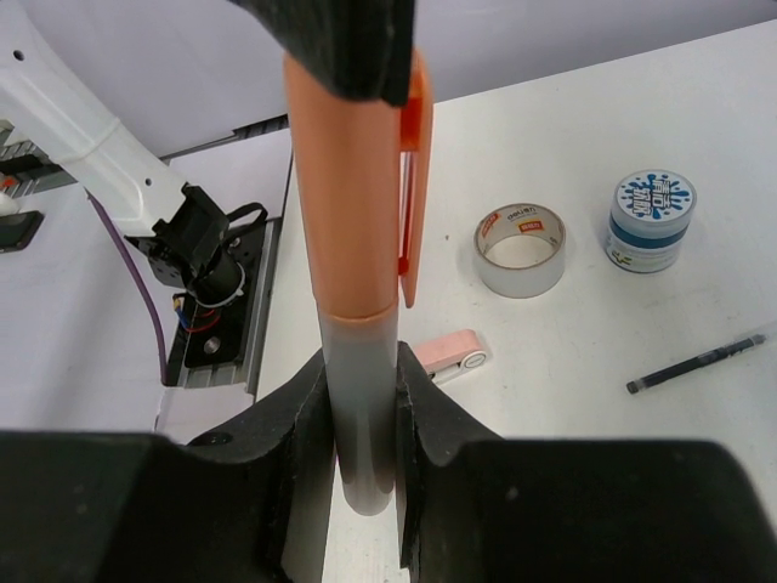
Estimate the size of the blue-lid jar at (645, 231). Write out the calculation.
True span: about 9.0 cm
Opposite edges: (634, 271), (663, 170)
Span in pixels = sqrt((663 - 634)^2 + (271 - 170)^2) = 105 px
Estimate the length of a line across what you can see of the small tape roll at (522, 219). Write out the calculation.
True span: about 9.4 cm
Opposite edges: (519, 204), (519, 296)
Span in pixels = 296 - 204 = 92 px
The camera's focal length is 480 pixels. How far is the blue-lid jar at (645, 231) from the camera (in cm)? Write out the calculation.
Depth = focal length * true span / span in pixels = 480 * 9.0 / 105 = 41.1 cm
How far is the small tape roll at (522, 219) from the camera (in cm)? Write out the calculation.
Depth = focal length * true span / span in pixels = 480 * 9.4 / 92 = 49.0 cm
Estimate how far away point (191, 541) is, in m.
0.04
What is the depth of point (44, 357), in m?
0.61
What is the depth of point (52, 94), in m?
0.35
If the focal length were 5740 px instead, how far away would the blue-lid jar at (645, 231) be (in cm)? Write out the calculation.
Depth = focal length * true span / span in pixels = 5740 * 9.0 / 105 = 492.0 cm
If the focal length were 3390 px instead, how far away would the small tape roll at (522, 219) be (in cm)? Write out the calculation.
Depth = focal length * true span / span in pixels = 3390 * 9.4 / 92 = 346.4 cm
